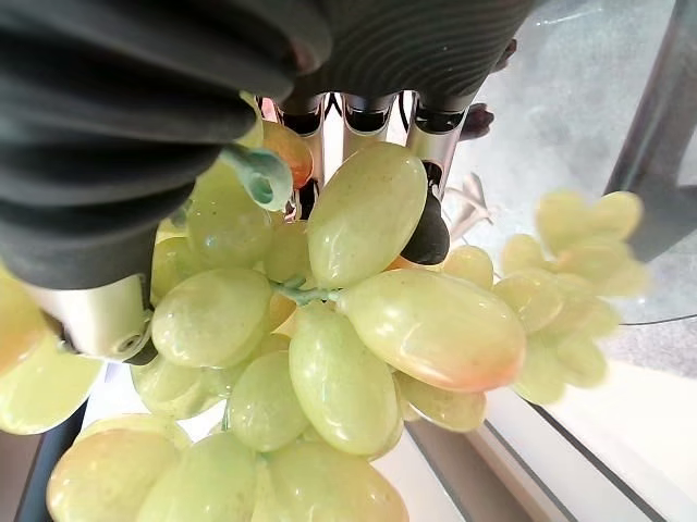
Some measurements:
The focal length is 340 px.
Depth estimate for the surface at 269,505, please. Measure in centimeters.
8.0 centimetres
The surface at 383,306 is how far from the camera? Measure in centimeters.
7.8 centimetres
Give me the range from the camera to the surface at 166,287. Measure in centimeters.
8.5 centimetres
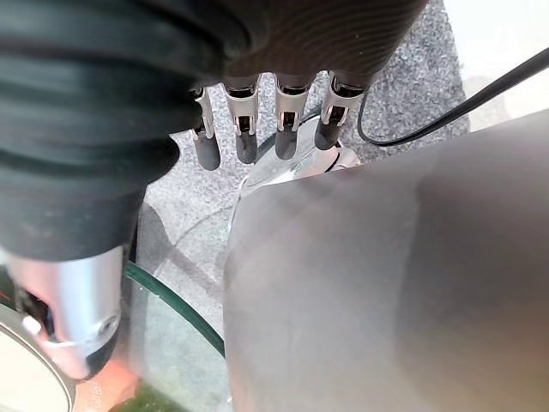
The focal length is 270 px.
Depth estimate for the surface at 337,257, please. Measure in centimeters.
10.3 centimetres
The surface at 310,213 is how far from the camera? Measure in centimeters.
13.4 centimetres
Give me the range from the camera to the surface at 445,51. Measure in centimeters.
49.4 centimetres
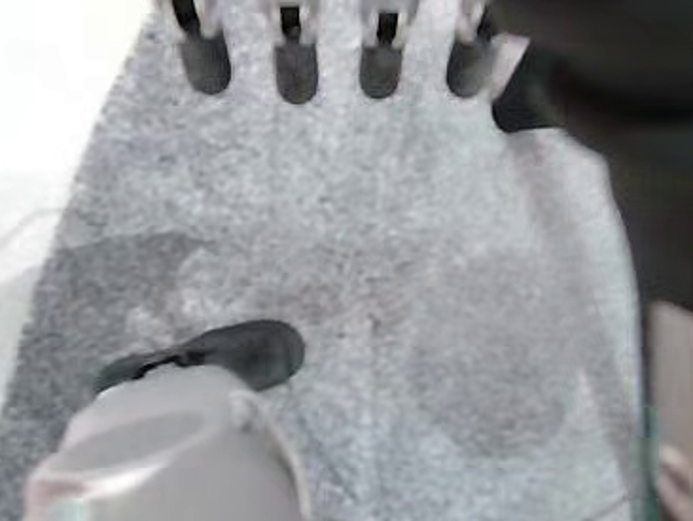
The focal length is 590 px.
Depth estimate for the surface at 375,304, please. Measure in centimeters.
66.1 centimetres
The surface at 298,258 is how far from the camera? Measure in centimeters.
65.0 centimetres
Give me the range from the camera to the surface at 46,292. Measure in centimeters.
59.2 centimetres
